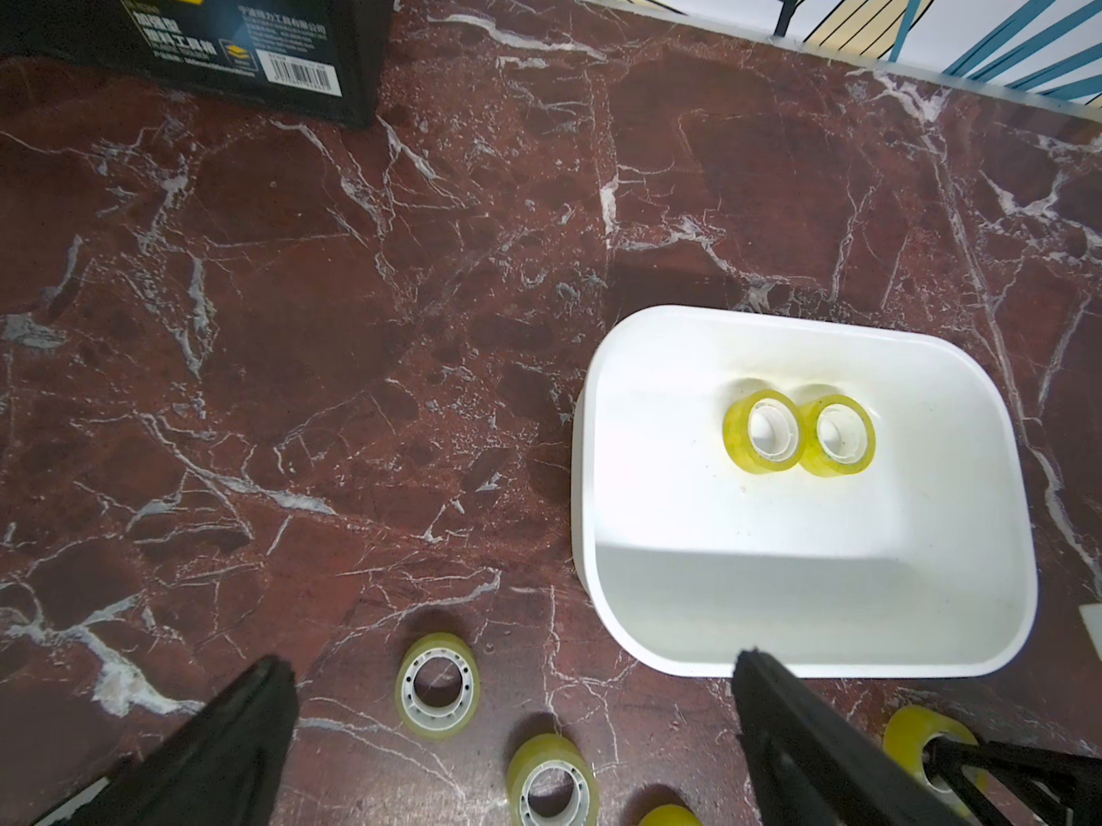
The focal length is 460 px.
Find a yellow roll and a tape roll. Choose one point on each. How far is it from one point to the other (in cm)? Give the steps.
Yellow roll: at (837, 422), depth ≈ 29.6 cm
Tape roll: at (433, 724), depth ≈ 23.1 cm
Difference in the image plane ≈ 28.3 cm
Depth difference = 29.6 - 23.1 = 6.5 cm
Total distance = √(difference in the image plane² + depth difference²) = √(28.3² + 6.5²) = 29.0 cm
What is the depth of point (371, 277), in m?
0.28
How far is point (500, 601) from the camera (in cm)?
26.1
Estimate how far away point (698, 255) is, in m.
0.33
